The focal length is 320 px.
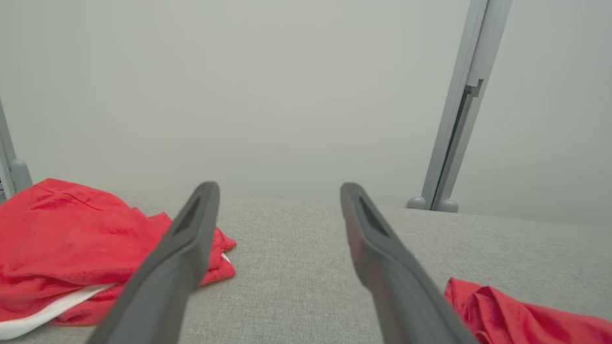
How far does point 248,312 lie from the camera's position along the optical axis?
0.796 feet

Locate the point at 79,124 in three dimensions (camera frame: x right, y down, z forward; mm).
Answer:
(-516, -109, 692)

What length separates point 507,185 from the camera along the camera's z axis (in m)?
0.705

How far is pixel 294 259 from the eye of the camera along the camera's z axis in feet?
0.999

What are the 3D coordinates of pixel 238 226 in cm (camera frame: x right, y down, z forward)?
(-7.4, 6.2, 35.2)

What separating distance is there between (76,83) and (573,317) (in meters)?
0.850

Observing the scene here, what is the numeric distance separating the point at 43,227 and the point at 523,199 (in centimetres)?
84.3

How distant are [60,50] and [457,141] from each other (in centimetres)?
84.9

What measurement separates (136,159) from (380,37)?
59.0 centimetres

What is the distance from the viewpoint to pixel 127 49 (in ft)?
2.040

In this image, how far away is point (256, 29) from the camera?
59.8cm

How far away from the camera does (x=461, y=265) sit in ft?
1.042

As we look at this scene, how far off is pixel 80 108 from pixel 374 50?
25.21 inches

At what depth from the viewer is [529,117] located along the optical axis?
0.642m

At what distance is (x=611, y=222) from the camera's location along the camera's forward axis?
2.384 feet

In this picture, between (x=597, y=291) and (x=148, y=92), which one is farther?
(x=148, y=92)

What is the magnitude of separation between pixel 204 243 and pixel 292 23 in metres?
0.589

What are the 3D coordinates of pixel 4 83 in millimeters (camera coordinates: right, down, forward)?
(-679, -201, 660)

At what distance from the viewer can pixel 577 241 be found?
1.259 ft

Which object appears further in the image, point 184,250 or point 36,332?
point 36,332

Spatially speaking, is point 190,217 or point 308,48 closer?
point 190,217

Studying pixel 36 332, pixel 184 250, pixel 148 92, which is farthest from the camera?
pixel 148 92

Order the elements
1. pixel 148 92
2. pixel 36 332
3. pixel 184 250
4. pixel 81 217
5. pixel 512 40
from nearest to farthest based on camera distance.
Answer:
pixel 184 250 → pixel 36 332 → pixel 81 217 → pixel 512 40 → pixel 148 92
